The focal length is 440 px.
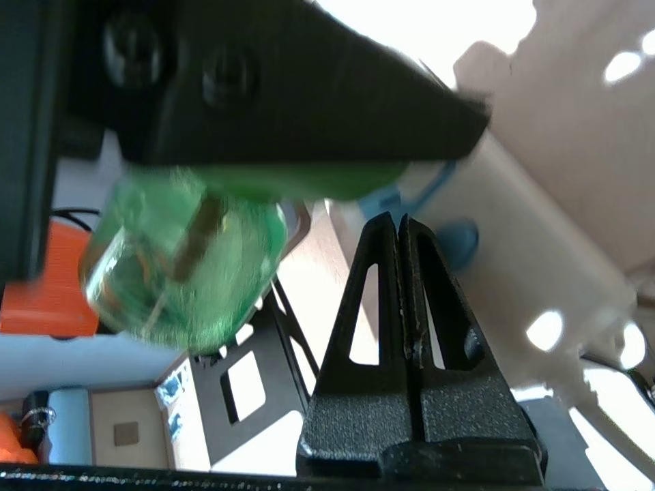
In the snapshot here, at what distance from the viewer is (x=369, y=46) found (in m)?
0.07

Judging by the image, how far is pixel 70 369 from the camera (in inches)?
58.26

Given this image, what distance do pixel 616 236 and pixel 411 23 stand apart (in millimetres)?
124

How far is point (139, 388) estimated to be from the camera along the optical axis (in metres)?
1.70

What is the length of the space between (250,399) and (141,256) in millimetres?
362

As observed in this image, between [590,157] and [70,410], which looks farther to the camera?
[70,410]

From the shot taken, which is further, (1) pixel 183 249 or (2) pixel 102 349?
(2) pixel 102 349

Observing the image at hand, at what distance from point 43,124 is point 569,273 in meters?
0.12

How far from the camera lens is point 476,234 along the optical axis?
0.446 ft

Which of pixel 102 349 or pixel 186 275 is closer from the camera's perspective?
pixel 186 275

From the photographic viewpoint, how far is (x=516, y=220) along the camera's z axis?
0.13 metres

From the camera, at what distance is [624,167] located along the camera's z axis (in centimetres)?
11.2

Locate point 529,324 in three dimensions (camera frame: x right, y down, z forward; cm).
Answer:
(5.6, 2.2, 11.9)

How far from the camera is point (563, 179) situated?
12.4cm

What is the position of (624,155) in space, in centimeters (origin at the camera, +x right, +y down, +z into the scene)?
(8.0, -2.4, 11.3)

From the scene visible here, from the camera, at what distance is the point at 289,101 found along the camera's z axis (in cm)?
7.1

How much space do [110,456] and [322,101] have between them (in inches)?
68.54

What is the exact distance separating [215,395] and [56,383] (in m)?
1.32

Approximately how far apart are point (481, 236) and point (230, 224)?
0.247 ft

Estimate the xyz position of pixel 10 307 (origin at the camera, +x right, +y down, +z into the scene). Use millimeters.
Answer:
(-224, 44, 328)

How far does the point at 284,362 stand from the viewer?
417 mm
